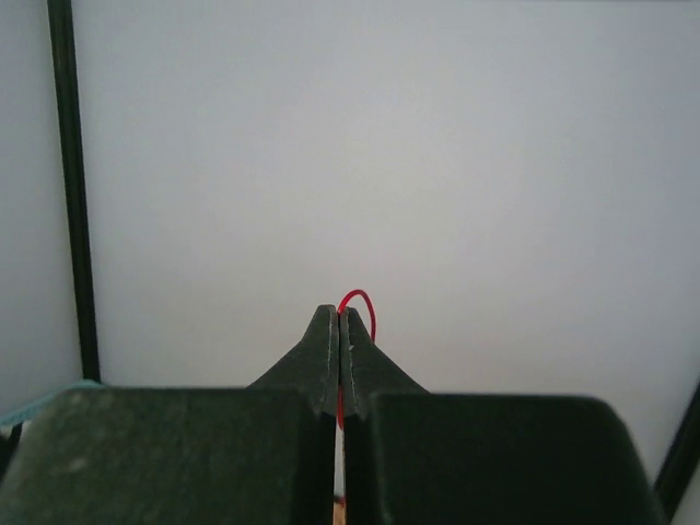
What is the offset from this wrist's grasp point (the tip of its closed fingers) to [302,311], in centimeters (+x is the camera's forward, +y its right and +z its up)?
(68.7, -9.2, -7.1)

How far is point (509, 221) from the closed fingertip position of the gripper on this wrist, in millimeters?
571

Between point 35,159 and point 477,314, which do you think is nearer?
point 477,314

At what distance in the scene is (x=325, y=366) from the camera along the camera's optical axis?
92 mm

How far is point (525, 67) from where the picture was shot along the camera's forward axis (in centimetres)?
59.6

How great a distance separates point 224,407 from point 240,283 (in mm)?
867

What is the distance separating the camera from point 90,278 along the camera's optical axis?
102.6 centimetres

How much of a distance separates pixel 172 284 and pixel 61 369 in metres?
0.379

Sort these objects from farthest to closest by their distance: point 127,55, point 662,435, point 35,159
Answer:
point 35,159, point 127,55, point 662,435

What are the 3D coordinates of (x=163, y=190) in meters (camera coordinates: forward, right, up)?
(0.884, -0.391, 0.154)

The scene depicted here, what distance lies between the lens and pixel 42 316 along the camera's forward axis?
956mm

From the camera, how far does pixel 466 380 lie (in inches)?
29.52

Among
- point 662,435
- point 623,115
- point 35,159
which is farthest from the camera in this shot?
point 35,159

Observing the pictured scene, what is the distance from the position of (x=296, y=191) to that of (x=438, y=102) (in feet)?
0.938

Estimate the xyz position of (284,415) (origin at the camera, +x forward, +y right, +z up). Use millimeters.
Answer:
(39, -6, -14)

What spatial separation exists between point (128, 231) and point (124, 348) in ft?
1.003

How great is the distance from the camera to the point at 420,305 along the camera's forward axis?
2.443 ft

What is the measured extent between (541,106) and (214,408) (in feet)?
2.215

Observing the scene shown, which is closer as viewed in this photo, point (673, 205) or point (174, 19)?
point (673, 205)

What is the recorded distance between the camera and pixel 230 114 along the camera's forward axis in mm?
783

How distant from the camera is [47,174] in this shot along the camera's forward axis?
0.913m

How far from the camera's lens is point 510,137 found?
2.055 ft

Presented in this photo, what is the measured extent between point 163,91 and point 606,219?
805 millimetres

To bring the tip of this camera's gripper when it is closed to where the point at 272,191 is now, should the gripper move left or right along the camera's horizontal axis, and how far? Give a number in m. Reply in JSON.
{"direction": "left", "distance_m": 0.141}

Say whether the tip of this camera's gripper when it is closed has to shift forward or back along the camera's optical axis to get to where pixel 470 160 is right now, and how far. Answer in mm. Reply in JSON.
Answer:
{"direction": "forward", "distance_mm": 506}

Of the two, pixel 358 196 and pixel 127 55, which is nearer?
pixel 358 196

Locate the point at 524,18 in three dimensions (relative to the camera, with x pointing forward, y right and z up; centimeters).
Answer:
(58.1, 23.5, 33.8)
